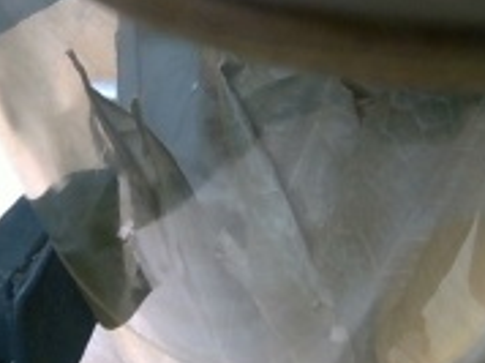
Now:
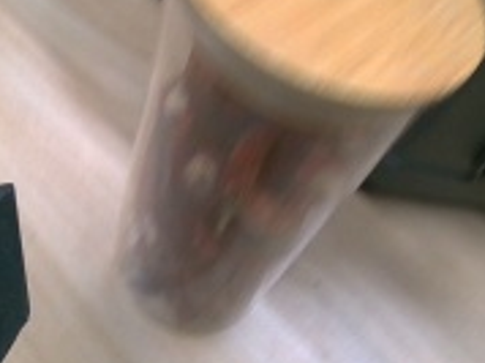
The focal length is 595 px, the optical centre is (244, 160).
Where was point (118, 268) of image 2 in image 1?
out of view
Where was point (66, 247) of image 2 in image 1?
out of view
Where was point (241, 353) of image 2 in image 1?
out of view
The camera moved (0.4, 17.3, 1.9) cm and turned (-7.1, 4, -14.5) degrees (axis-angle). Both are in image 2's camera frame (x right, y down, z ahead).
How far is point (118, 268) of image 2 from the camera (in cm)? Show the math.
Same point in image 1: out of view, so can't triangulate
Estimated depth: about 23.1 cm
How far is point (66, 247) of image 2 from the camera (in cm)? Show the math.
Same point in image 1: out of view, so can't triangulate
Estimated depth: about 23.4 cm
